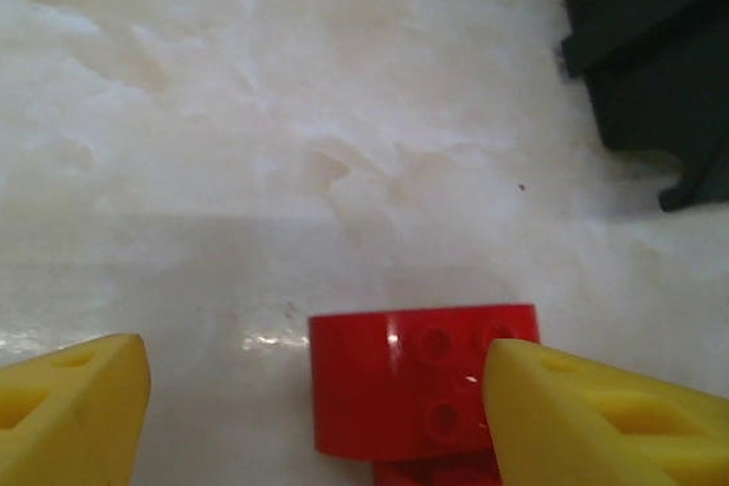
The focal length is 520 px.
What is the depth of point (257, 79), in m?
0.150
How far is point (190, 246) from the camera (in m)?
0.132
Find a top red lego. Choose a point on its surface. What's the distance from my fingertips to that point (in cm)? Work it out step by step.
Where the fingertips would meet: at (316, 363), depth ~ 9.4 cm
Top red lego: at (395, 374), depth ~ 11.7 cm
Ahead = object depth - fingertip depth = 11.7 - 9.4 = 2.3 cm
Right of the fingertips ~ 1.8 cm
Down from the fingertips ~ 1.1 cm
Total distance = sqrt(ahead**2 + right**2 + down**2) = sqrt(2.3**2 + 1.8**2 + 1.1**2) = 3.1 cm
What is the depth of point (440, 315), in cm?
12.1
